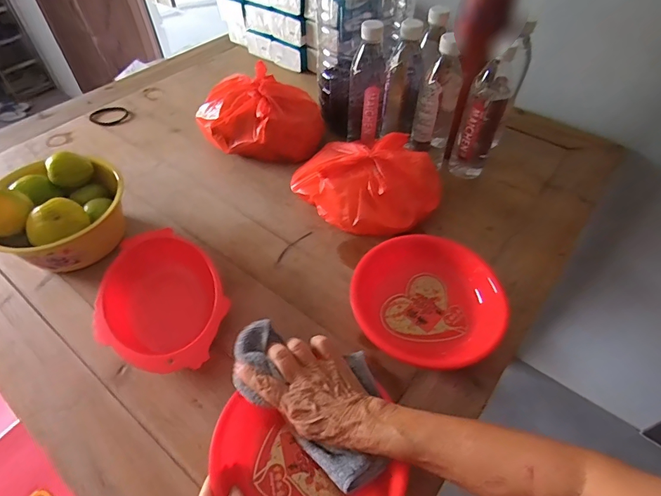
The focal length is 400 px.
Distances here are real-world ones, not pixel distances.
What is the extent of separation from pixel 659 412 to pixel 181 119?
1622mm

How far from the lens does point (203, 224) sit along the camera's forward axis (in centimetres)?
62.4

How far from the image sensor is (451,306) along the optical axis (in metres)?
0.523

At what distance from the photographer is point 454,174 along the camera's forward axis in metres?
0.707

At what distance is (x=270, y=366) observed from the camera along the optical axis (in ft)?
1.388

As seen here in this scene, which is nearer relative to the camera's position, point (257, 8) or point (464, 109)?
point (464, 109)

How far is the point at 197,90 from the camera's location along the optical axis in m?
0.869

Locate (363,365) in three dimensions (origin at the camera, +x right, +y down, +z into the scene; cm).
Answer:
(3.6, 12.8, 43.2)

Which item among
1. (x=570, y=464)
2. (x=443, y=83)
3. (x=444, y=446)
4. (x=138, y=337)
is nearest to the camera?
(x=570, y=464)

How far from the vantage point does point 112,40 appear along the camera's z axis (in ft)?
5.714

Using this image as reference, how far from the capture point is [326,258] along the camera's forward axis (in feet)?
1.912

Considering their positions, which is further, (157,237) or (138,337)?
(157,237)

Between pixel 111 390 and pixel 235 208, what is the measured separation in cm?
31.4

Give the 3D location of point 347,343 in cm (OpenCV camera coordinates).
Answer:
(2.2, 12.3, 51.4)

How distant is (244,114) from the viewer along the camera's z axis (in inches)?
26.63

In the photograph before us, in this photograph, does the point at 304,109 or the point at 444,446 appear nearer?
the point at 444,446

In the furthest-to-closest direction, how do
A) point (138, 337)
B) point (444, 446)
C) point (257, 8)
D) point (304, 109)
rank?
point (257, 8), point (304, 109), point (138, 337), point (444, 446)

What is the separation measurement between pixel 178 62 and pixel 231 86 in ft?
1.274

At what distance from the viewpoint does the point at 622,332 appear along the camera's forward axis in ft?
3.896

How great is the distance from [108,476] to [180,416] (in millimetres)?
84

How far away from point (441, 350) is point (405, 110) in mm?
414

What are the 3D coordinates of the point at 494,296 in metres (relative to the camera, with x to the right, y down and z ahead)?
(0.208, 0.062, 0.504)

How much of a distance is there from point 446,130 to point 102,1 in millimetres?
1666
